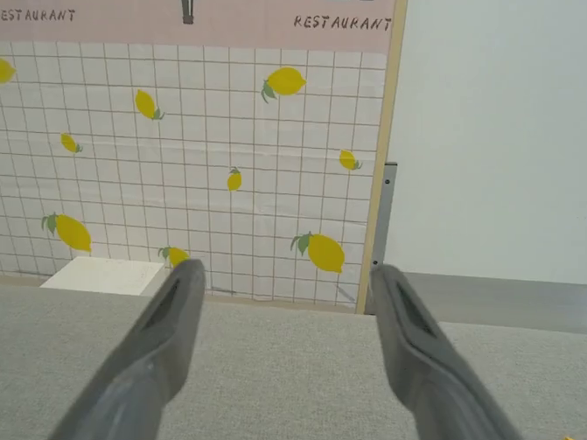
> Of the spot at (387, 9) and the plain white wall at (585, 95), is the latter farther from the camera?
yes
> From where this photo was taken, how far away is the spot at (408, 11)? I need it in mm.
914 mm
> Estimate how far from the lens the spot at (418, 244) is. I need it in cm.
110.7 cm
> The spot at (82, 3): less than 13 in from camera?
no
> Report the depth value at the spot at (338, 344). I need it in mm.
400 mm
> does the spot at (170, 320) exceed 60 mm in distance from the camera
yes
